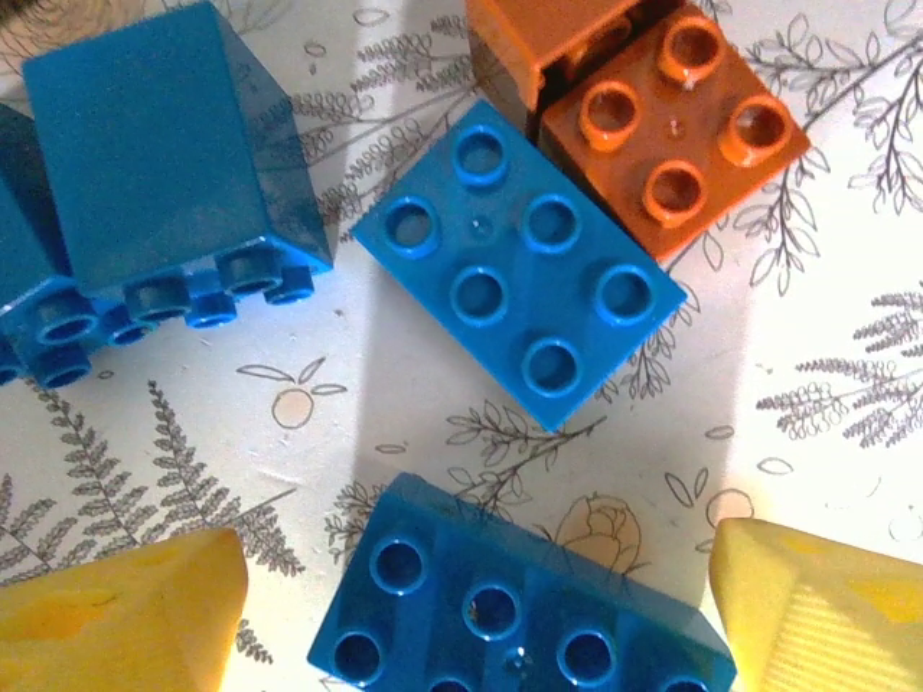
**Question:** Would you mind estimating how wide the blue lego seen at (495, 241) is in centimeters? Reply in plain English.
**Answer:** roughly 3.0 cm

**Question:** How long is the blue lego seen at (495, 241) at its longest point in centimeters? Reply in plain English.
**Answer:** around 4.6 cm

**Question:** Depth reading at the blue lego seen at (495, 241) in centimeters? Reply in plain English.
**Answer:** That's 9.1 cm.

